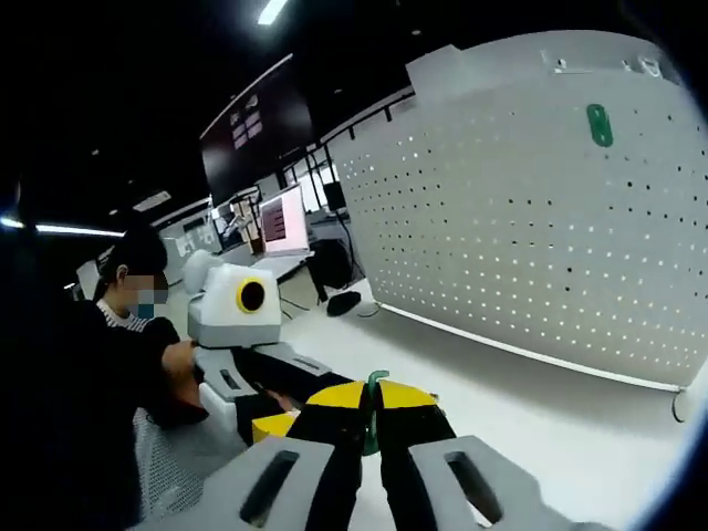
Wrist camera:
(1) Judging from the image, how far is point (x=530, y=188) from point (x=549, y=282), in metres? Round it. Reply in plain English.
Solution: The estimated distance from point (x=549, y=282) to point (x=530, y=188) is 0.12 meters.
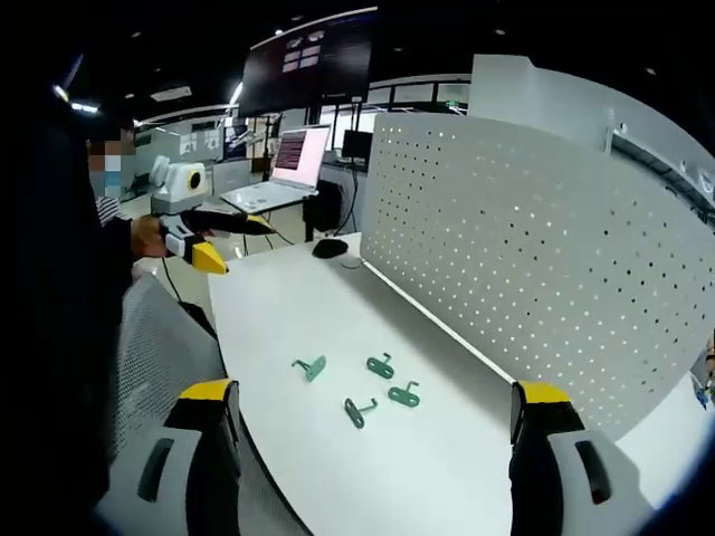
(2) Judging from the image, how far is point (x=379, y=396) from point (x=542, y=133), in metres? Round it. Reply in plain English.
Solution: The estimated distance from point (x=542, y=133) to point (x=379, y=396) is 0.42 meters.
